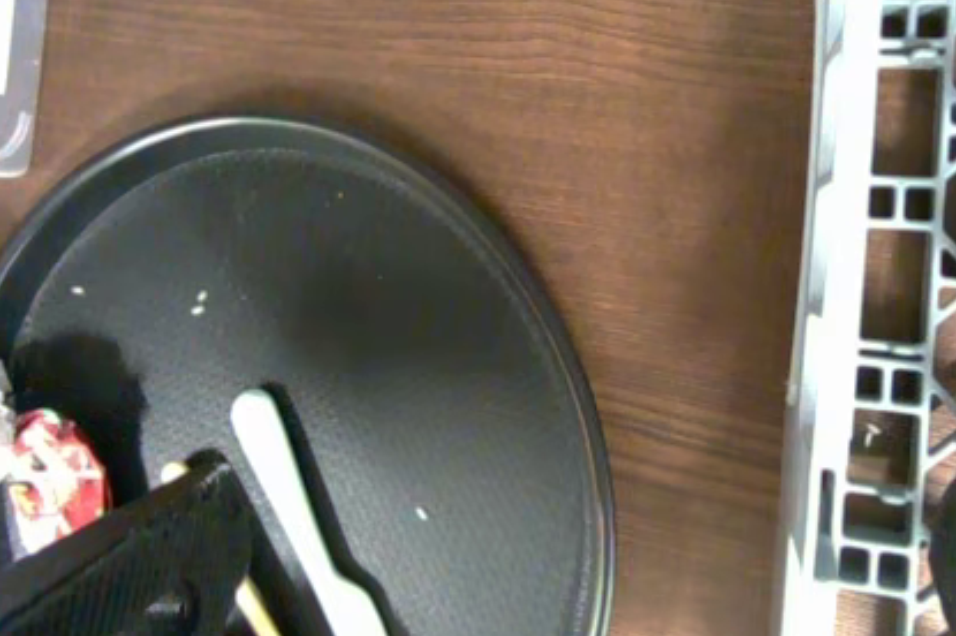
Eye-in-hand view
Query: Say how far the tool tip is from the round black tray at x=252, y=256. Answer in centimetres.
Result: roughly 31.6 centimetres
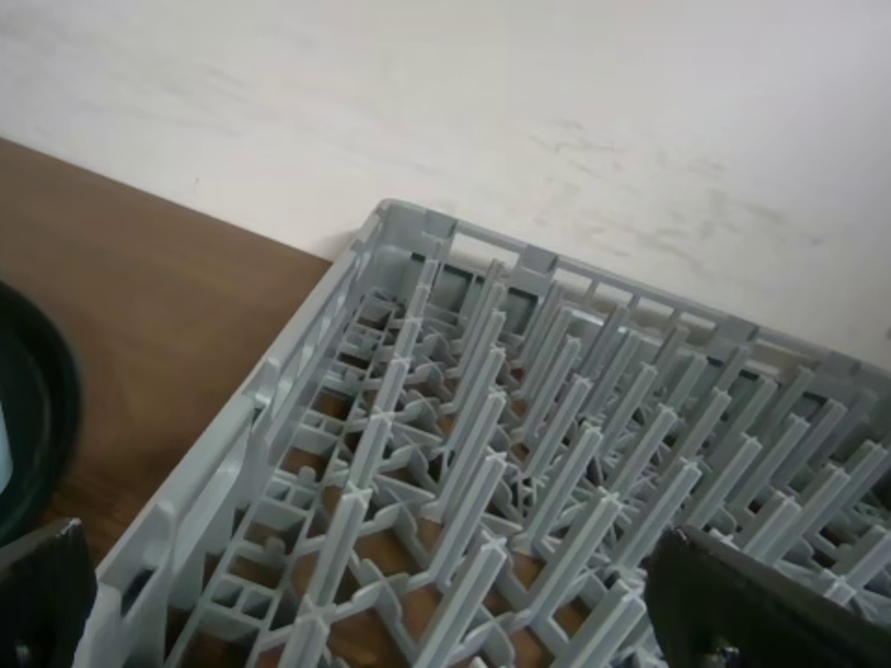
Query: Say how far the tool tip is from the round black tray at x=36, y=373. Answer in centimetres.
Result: roughly 33.2 centimetres
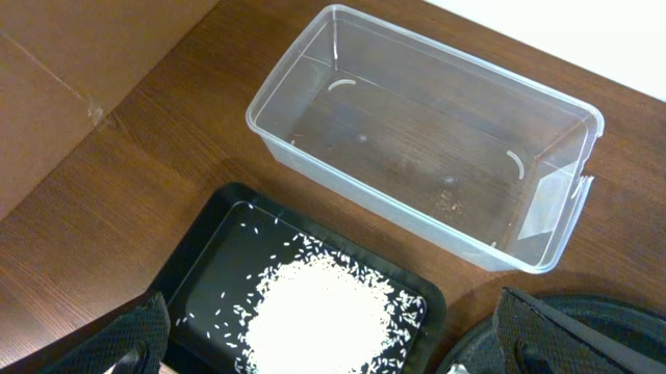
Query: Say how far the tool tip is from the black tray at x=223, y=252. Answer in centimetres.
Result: roughly 32.1 centimetres
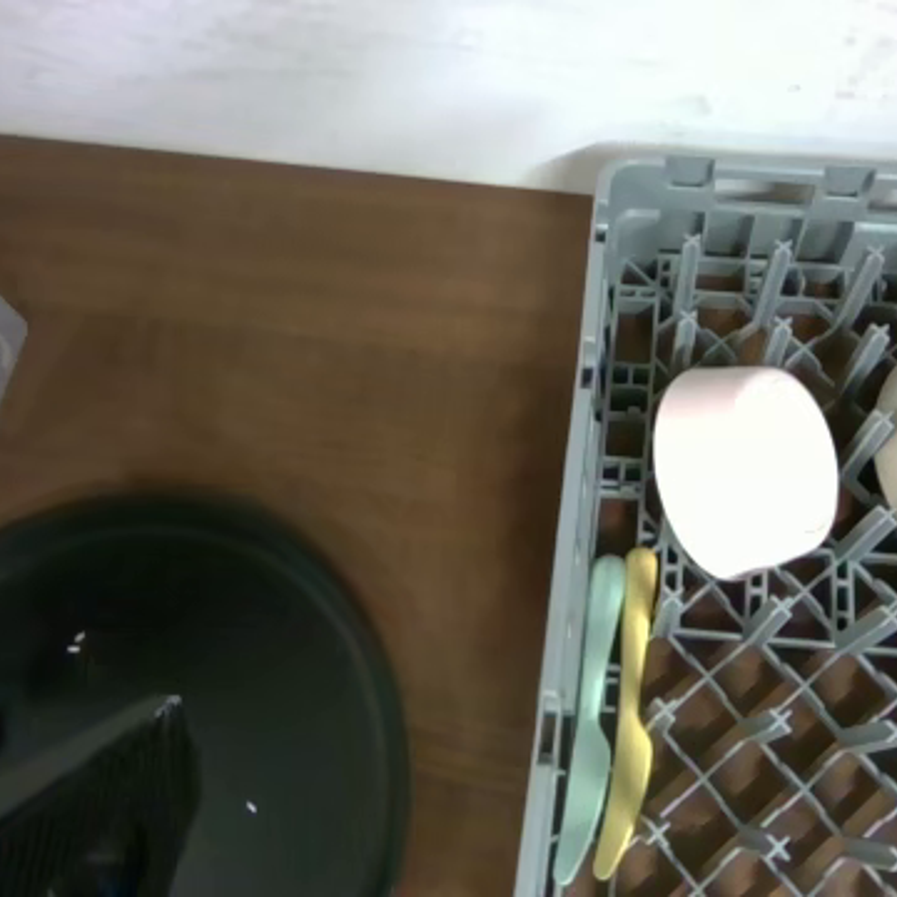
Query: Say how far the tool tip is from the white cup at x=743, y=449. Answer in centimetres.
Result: roughly 32.7 centimetres
